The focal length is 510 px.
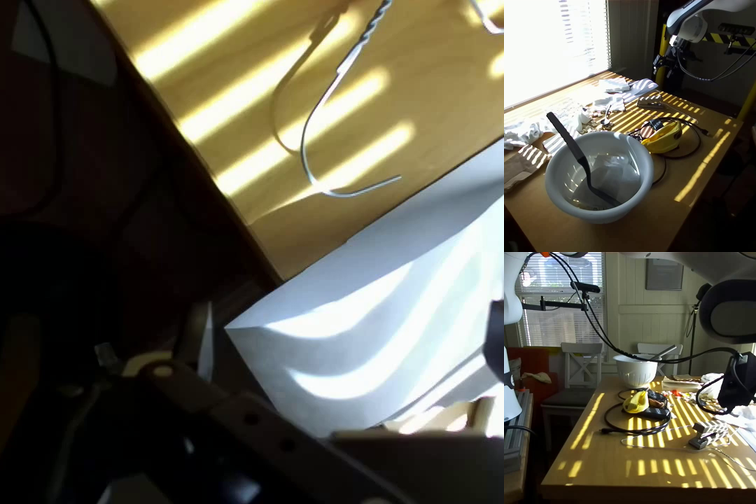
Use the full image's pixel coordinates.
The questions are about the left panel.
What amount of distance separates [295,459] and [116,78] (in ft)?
2.989

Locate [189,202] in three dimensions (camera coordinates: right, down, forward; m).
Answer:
(-0.124, -0.098, 1.027)

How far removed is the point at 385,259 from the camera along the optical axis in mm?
252

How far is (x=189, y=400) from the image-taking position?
0.340ft

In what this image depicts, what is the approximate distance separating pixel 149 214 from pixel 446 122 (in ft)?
2.661

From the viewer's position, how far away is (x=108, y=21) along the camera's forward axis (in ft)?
0.613

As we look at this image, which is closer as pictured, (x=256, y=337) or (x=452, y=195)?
(x=256, y=337)

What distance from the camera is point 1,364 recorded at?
32.69 inches

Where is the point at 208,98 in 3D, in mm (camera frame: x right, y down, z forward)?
(-18, -63, 210)

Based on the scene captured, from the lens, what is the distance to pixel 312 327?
239 mm

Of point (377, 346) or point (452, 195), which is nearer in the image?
point (377, 346)

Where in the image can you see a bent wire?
(303, 140)

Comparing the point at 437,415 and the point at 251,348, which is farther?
the point at 437,415

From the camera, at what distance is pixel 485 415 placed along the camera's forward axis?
0.347 m

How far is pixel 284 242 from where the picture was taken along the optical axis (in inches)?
9.80

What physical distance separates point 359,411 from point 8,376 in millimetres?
698

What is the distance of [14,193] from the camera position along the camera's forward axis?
0.912 m

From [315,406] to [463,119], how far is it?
16.4 cm
